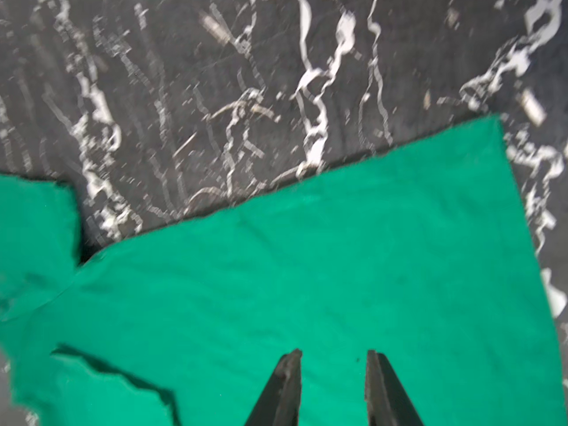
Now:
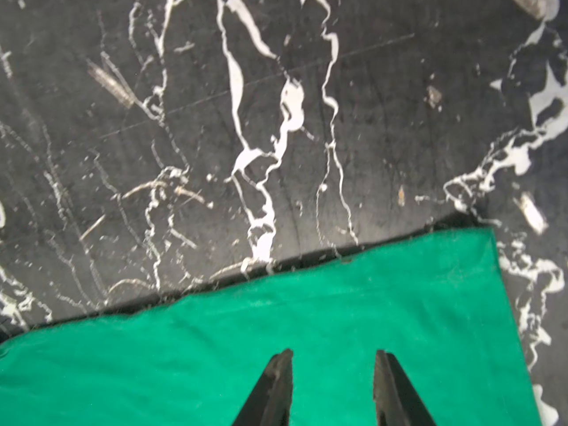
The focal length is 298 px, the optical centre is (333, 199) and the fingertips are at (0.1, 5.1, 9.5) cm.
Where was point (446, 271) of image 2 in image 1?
[462, 157]
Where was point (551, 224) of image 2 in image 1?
[548, 114]
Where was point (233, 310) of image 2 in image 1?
[288, 207]
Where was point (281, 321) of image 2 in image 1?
[327, 216]
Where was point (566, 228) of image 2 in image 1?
[561, 117]
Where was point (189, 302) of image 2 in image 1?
[253, 202]
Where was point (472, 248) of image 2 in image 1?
[483, 131]
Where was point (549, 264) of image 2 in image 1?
[549, 150]
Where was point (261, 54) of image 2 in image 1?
out of view
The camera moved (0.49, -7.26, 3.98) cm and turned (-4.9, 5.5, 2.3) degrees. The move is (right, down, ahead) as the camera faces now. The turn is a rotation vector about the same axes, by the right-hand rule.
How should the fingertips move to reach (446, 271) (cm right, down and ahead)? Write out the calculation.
In image 1: (462, 157)
Lens distortion: small
Without the rotation = (462, 157) rotated by (4.9, -5.5, -2.3) degrees = (429, 128)
Shift in y = 128 − 271 = -143 px
Pixels from centre = 128 − 199 = -71 px
Depth = (focal length × move down − pixels from centre × move ahead) ÷ shift = (298 × (-7.26) − (-71) × 3.98) ÷ (-143) = (-2163.48 − (-282.58)) ÷ (-143) = -1880.9 ÷ (-143) = 13.2 cm
Right of the camera ≈ 5.0 cm
Down from the camera ≈ 3.0 cm
Offset = (right, down, depth) − fingertips = (5.0, 3.0, 13.2) − (0.1, 5.1, 9.5) = (4.9, -2.1, 3.7) cm
Would the fingertips close on that exact spot? no
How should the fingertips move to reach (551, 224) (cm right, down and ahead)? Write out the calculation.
In image 1: (548, 114)
Lens distortion: small
Without the rotation = (548, 114) rotated by (4.9, -5.5, -2.3) degrees = (509, 84)
Shift in y = 84 − 224 = -140 px
Pixels from centre = 84 − 199 = -115 px
Depth = (focal length × move down − pixels from centre × move ahead) ÷ shift = (298 × (-7.26) − (-115) × 3.98) ÷ (-140) = (-2163.48 − (-457.7)) ÷ (-140) = -1705.78 ÷ (-140) = 12.2 cm
Right of the camera = (x − centre x) × depth ÷ focal length = (551 − 333) × 12.2 ÷ 298 = 8.9 cm
Down from the camera = (y − centre y) × depth ÷ focal length = (224 − 199) × 12.2 ÷ 298 = 1.0 cm
Offset = (right, down, depth) − fingertips = (8.9, 1.0, 12.2) − (0.1, 5.1, 9.5) = (8.8, -4.1, 2.7) cm
Would the fingertips close on that exact spot? no
